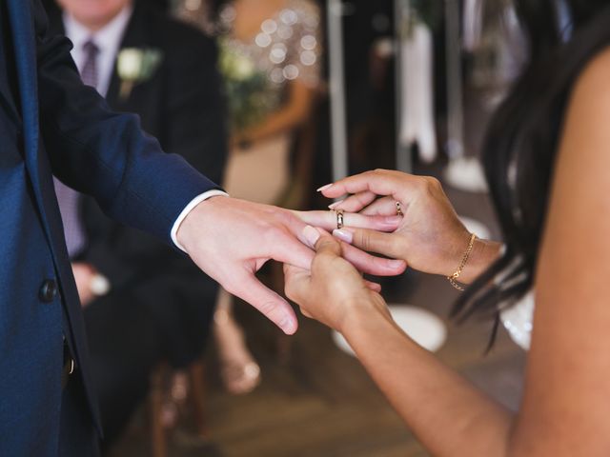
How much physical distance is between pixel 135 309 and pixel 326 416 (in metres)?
0.76

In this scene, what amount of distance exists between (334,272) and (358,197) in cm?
24

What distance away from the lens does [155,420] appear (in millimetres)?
2195

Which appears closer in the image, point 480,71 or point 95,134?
point 95,134

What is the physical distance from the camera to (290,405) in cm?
266

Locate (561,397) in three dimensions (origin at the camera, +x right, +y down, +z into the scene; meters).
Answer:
(0.24, 0.16, 0.76)

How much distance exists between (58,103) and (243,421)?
1680 millimetres

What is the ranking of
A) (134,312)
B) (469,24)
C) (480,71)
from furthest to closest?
(480,71)
(469,24)
(134,312)

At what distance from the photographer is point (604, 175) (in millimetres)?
704

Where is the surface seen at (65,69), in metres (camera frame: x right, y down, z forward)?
(-0.34, -0.22, 1.15)

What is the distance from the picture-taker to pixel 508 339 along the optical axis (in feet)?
7.31

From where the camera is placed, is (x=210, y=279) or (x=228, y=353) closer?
(x=210, y=279)

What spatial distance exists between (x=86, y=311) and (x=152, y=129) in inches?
20.2

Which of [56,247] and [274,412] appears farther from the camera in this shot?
[274,412]

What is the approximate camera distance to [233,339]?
2.91 meters

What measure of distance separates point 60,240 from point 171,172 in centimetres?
18

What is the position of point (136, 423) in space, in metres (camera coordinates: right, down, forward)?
(-0.55, 0.63, 2.63)

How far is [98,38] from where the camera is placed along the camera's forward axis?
2145mm

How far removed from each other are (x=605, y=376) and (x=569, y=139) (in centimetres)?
22

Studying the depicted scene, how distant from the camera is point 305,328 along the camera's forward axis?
3.16 metres

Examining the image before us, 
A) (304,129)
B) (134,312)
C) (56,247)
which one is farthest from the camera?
(304,129)

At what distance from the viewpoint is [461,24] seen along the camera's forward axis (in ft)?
16.0

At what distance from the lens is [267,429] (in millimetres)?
2516
